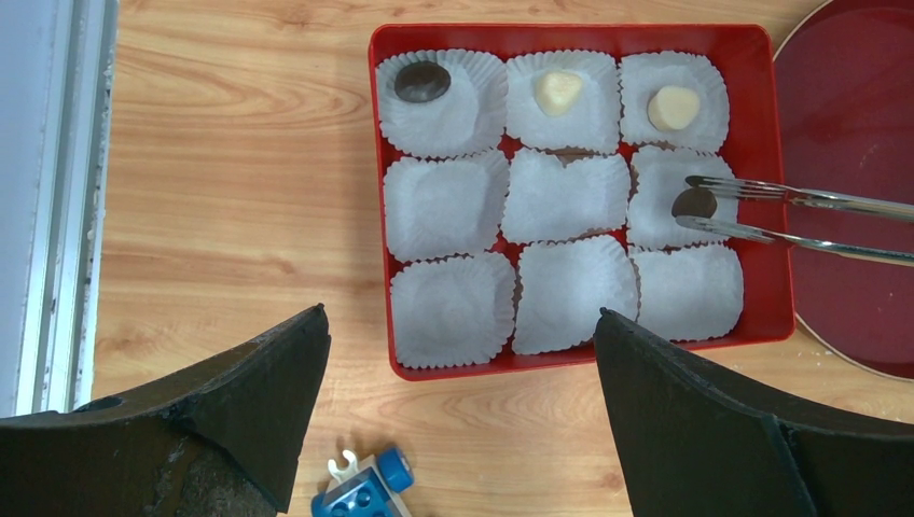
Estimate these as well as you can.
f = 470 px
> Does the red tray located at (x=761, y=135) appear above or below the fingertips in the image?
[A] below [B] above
B
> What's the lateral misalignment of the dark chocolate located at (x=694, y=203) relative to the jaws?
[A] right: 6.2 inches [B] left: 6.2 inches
A
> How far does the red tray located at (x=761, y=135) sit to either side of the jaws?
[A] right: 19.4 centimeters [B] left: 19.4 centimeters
A
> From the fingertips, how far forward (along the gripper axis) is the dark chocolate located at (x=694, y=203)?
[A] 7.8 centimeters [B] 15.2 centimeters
B
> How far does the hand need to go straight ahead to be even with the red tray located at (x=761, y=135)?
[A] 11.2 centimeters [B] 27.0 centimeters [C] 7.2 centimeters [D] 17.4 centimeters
D
